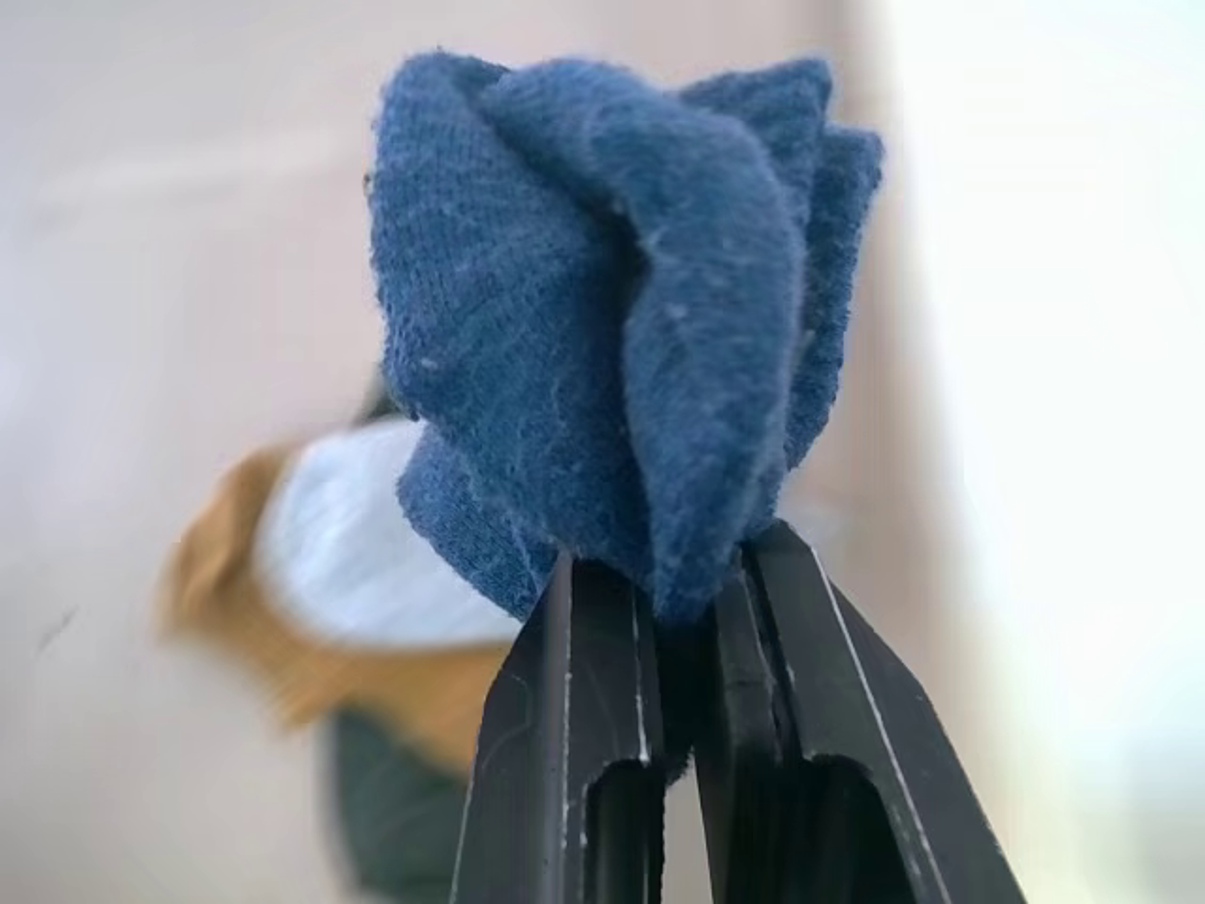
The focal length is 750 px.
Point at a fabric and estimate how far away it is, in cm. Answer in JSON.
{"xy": [691, 236], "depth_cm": 6.5}
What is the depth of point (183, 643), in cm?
29.3
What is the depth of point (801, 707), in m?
0.061
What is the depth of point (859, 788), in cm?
5.8
